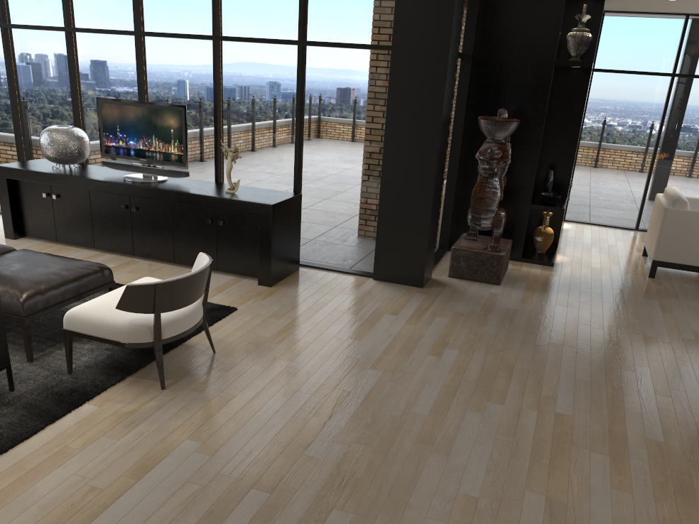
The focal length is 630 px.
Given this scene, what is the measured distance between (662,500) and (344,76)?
13.8 ft

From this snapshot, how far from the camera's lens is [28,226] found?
6475 millimetres

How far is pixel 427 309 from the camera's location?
530cm

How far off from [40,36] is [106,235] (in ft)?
7.41

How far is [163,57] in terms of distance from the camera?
6250 millimetres

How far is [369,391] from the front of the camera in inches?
151

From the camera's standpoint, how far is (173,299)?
365 centimetres

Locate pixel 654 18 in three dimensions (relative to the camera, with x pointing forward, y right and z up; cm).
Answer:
(821, 385, 305)

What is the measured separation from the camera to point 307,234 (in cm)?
620

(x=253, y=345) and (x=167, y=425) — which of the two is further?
(x=253, y=345)

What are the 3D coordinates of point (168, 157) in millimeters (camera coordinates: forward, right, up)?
(5946, -1680, 967)

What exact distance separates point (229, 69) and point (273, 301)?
7.60ft

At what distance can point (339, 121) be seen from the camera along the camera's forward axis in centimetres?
580

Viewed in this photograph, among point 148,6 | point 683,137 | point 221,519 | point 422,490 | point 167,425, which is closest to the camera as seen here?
point 221,519

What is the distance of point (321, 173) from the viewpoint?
19.6 ft

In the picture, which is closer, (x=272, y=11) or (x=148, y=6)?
(x=272, y=11)

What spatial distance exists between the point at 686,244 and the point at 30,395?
607 centimetres

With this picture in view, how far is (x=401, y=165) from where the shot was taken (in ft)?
18.4

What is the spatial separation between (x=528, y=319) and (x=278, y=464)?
2902 millimetres

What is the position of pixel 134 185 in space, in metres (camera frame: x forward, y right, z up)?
(5.79, -1.95, 0.69)

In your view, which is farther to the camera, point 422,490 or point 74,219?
point 74,219

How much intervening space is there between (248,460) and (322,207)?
11.1 ft

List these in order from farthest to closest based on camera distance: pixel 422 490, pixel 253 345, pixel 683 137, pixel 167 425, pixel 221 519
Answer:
pixel 683 137 > pixel 253 345 > pixel 167 425 > pixel 422 490 > pixel 221 519
